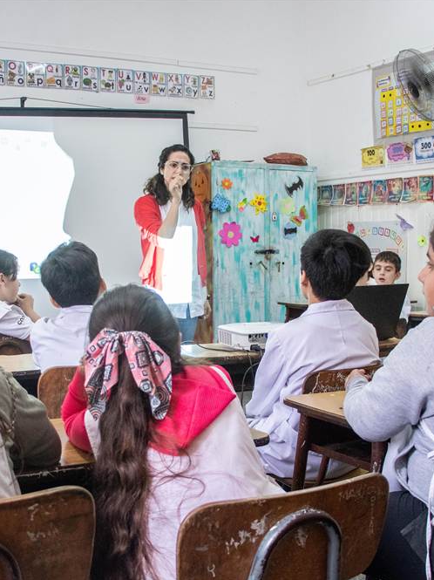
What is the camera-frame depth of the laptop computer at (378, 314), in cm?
304.8
